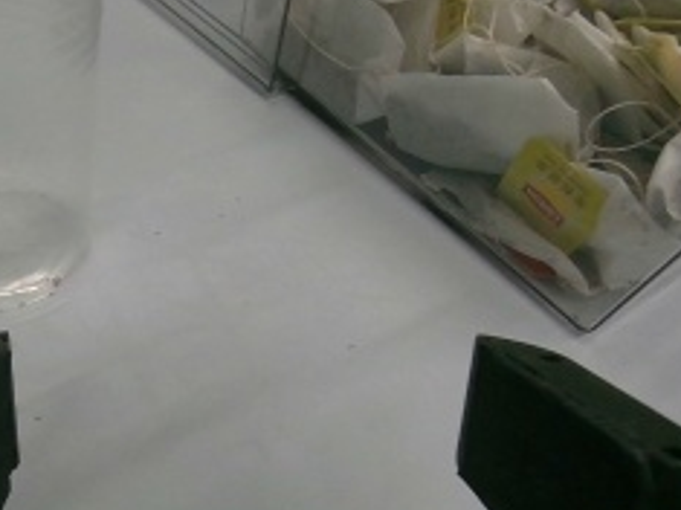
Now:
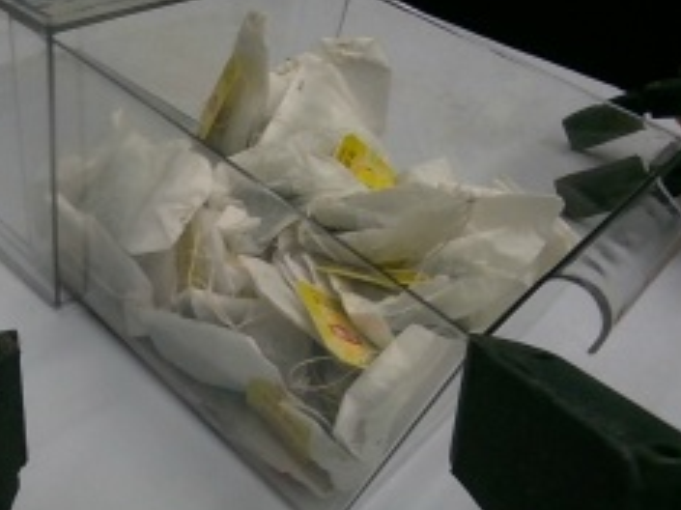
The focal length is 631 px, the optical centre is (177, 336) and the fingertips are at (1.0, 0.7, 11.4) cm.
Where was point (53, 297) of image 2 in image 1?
[265, 83]
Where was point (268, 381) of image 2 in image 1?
[556, 136]
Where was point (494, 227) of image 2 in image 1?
out of view
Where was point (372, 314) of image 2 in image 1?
out of view
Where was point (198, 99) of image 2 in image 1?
out of view
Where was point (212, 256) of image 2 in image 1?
out of view
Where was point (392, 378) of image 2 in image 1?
out of view
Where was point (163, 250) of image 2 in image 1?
out of view
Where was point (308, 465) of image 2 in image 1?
[575, 255]
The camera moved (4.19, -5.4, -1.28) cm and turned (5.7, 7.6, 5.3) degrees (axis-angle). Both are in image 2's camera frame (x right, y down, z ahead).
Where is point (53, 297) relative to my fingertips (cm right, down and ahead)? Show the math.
Same point in image 1: (265, 83)
Lens distortion: small
Without the rotation = (265, 83) rotated by (-5.7, -7.6, -5.3) degrees = (159, 152)
Parallax in y = 152 - 297 = -145 px
Pixels from centre = 152 - 336 = -184 px
Depth = (focal length * move down - pixels from centre * move ahead) / parallax = (631 * (-5.4) - (-184) * (-1.28)) / (-145) = (-3407.4 - 235.52) / (-145) = -3642.92 / (-145) = 25.1 cm
Right of the camera = (x - centre x) * depth / focal length = (53 - 177) * 25.1 / 631 = -4.9 cm
Down from the camera = (y - centre y) * depth / focal length = (297 - 336) * 25.1 / 631 = -1.6 cm
Offset = (right, down, depth) - fingertips = (-4.9, -1.6, 25.1) - (1.0, 0.7, 11.4) = (-5.9, -2.3, 13.7) cm
Is that point where the fingertips would close? no
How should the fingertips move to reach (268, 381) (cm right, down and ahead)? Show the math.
Same point in image 1: (556, 136)
Lens distortion: small
Without the rotation = (556, 136) rotated by (-5.7, -7.6, -5.3) degrees = (427, 186)
Parallax in y = 186 - 381 = -195 px
Pixels from centre = 186 - 336 = -150 px
Depth = (focal length * move down - pixels from centre * move ahead) / parallax = (631 * (-5.4) - (-150) * (-1.28)) / (-195) = (-3407.4 - 192) / (-195) = -3599.4 / (-195) = 18.5 cm
Right of the camera = (x - centre x) * depth / focal length = (268 - 177) * 18.5 / 631 = 2.7 cm
Down from the camera = (y - centre y) * depth / focal length = (381 - 336) * 18.5 / 631 = 1.3 cm
Offset = (right, down, depth) - fingertips = (2.7, 1.3, 18.5) - (1.0, 0.7, 11.4) = (1.7, 0.6, 7.1) cm
Is that point where the fingertips would close? no
